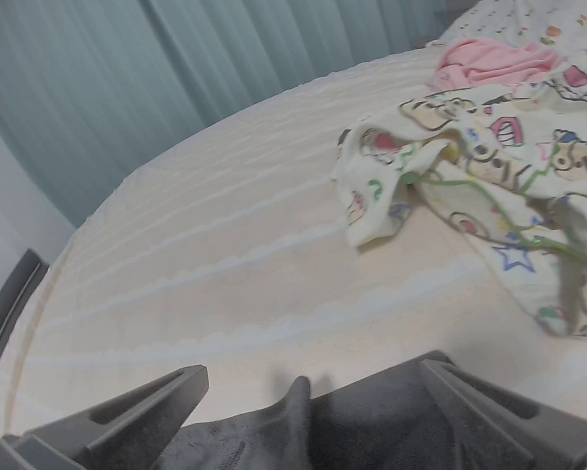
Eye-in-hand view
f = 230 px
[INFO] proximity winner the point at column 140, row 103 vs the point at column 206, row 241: point at column 206, row 241
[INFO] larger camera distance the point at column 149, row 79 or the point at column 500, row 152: point at column 149, row 79
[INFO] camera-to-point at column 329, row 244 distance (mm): 175
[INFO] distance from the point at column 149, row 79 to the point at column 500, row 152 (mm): 1623
